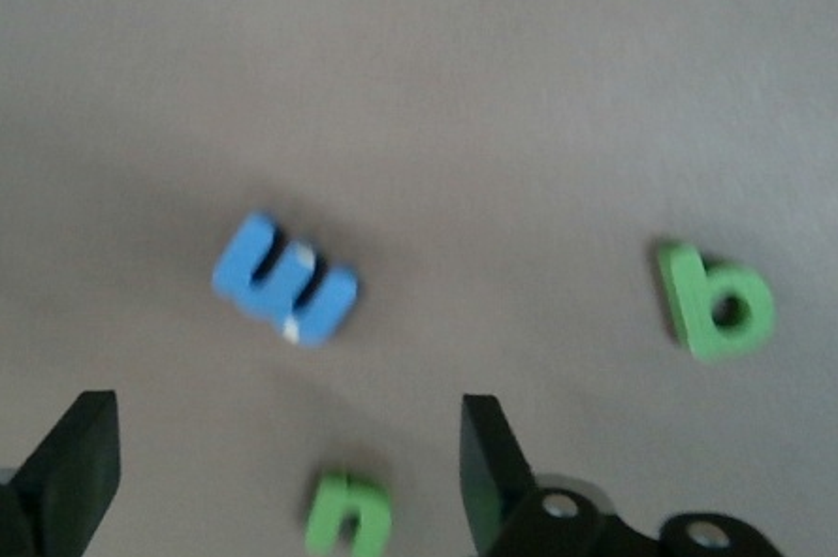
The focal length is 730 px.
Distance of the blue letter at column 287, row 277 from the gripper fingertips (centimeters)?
The gap between the jaw tips and the blue letter at column 287, row 277 is about 5.0 cm.
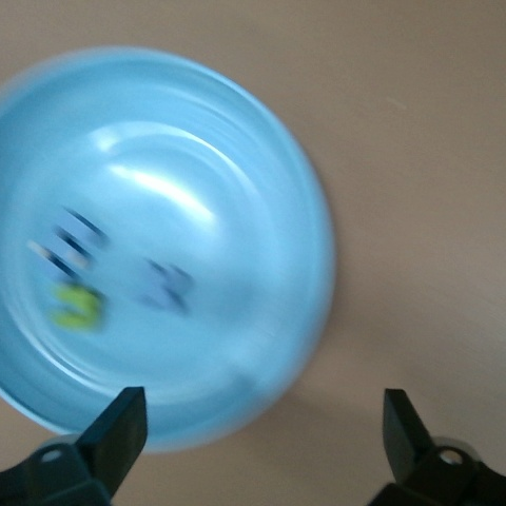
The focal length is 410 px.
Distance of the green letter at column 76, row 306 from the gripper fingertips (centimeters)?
The gap between the jaw tips and the green letter at column 76, row 306 is about 12.6 cm.
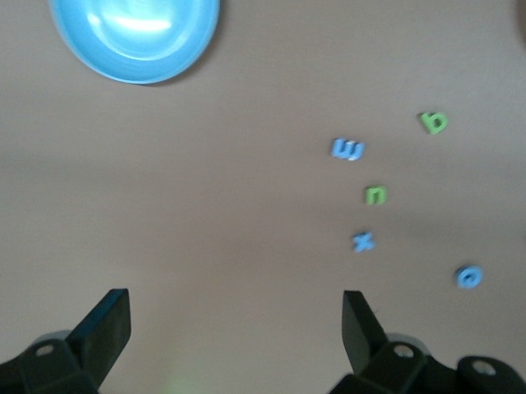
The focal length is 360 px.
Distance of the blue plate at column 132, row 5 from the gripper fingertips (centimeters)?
The gap between the jaw tips and the blue plate at column 132, row 5 is about 41.4 cm.
